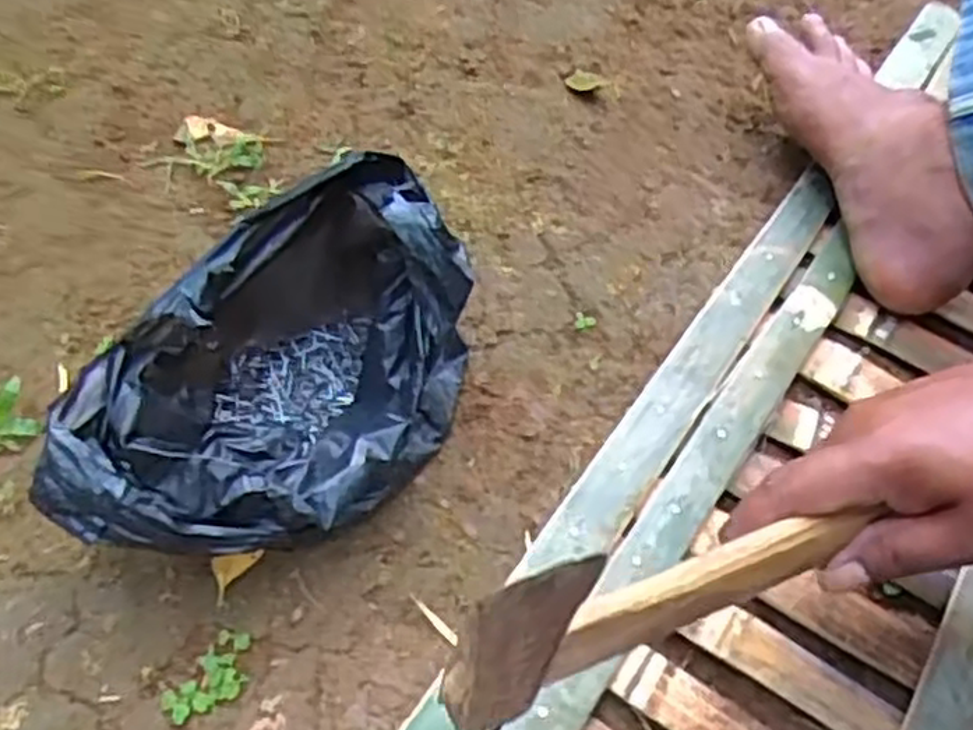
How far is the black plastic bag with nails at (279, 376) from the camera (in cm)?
45.2
